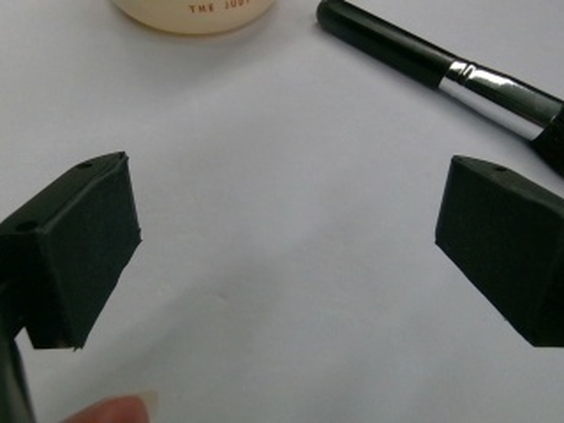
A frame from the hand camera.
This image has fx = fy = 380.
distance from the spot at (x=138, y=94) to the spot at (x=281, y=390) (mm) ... 144
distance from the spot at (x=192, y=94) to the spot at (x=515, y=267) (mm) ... 153
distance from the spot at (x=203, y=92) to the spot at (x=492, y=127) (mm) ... 144
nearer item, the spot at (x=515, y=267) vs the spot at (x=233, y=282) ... spot at (x=515, y=267)
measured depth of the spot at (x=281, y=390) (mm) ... 122
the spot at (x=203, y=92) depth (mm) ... 184
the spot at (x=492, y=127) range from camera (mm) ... 193
